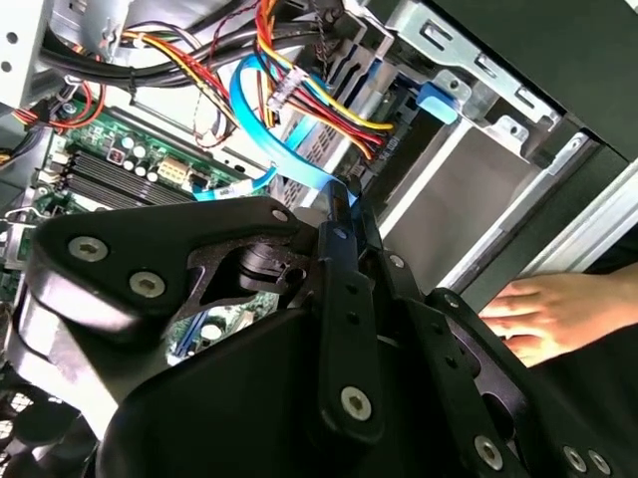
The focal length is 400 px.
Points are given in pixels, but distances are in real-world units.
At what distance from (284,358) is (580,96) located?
151 mm

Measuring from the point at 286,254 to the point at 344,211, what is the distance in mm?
35

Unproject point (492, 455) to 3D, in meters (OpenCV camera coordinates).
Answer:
(0.030, 0.037, 0.066)

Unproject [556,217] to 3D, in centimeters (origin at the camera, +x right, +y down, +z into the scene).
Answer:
(10.9, -0.9, 17.8)

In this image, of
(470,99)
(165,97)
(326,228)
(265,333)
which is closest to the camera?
(265,333)

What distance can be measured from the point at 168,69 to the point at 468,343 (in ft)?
0.756

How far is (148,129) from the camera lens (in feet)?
0.982

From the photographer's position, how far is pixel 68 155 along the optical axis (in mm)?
281

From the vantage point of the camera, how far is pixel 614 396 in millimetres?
465

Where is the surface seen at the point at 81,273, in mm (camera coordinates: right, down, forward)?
(-39, 6, 65)

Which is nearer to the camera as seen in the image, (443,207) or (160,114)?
(443,207)

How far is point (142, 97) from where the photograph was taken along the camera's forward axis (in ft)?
0.953

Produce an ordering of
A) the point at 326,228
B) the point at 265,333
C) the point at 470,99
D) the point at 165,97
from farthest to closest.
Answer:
the point at 165,97
the point at 470,99
the point at 326,228
the point at 265,333

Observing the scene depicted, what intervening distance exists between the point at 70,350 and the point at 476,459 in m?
0.070

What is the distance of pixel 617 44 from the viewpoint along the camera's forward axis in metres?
0.141

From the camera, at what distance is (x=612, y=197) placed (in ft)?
1.289

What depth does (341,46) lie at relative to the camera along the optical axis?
0.876 ft

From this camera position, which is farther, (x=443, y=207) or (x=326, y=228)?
(x=443, y=207)

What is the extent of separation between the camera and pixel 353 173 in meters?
0.181

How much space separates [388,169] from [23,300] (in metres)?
0.145

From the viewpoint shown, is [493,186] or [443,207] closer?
[493,186]

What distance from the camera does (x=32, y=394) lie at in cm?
32.8

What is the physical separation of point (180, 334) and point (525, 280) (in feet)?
1.230
